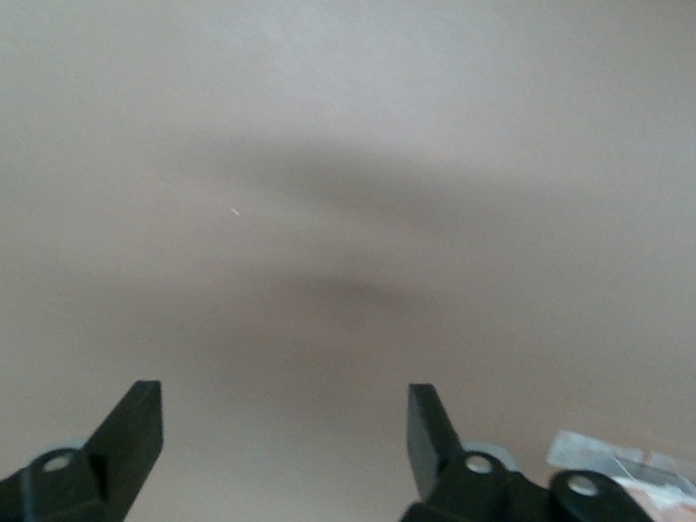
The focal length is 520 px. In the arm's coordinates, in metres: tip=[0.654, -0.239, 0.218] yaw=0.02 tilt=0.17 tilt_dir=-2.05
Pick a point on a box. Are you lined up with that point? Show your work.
Box: pixel (636, 468)
Where the gripper would land: (328, 217)
Gap right in the picture ~ 0.235 m
Gap up in the picture ~ -0.196 m
Picture right, in the arm's axes = (cos(yaw), sin(yaw)) = (cos(0.02), sin(0.02)) = (1.000, 0.020)
Picture up, in the arm's axes = (-sin(yaw), cos(yaw)) = (-0.020, 1.000)
Move = gap right * picture right + gap up * picture up = 0.235 * (1.000, 0.020) + (-0.196) * (-0.020, 1.000) = (0.239, -0.191) m
Goal = tip + move = (0.654, -0.239) + (0.239, -0.191) = (0.893, -0.430) m
Length of the move = sqrt(0.239**2 + (-0.191)**2) = 0.306 m
Lined up (within 0.02 m)? 0.306 >= 0.02, so no
